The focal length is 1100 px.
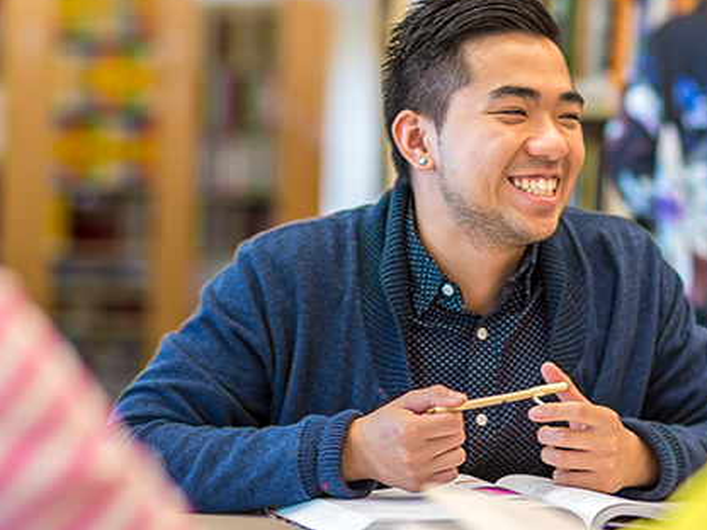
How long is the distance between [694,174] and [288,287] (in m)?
1.08

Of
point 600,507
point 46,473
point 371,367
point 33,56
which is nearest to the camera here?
point 46,473

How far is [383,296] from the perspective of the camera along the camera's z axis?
56.1 inches

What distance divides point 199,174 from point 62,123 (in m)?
0.67

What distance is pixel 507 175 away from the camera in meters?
1.46

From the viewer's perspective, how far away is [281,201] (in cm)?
529

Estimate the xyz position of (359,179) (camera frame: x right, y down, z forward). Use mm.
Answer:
(48, -689, 8859)

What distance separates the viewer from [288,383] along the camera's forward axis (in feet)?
4.66

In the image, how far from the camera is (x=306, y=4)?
5293 millimetres

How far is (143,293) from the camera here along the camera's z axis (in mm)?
5133

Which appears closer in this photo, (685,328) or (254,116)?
(685,328)

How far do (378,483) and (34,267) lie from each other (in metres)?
3.91

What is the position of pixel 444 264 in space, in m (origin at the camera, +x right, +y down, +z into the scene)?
(0.12, 0.00, 1.49)

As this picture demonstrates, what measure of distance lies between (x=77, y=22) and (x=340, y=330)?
384cm

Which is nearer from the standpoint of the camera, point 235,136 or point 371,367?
point 371,367

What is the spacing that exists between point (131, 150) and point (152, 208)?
280 millimetres

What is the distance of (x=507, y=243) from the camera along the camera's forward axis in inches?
57.6

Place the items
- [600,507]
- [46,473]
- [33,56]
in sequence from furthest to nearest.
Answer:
[33,56] → [600,507] → [46,473]

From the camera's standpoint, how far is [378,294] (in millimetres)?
1429

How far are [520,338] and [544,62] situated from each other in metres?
0.37

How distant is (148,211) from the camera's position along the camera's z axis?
16.9 ft

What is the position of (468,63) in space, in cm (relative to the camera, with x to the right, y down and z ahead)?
(15, -27, 147)

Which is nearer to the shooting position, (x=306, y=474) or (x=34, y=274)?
(x=306, y=474)
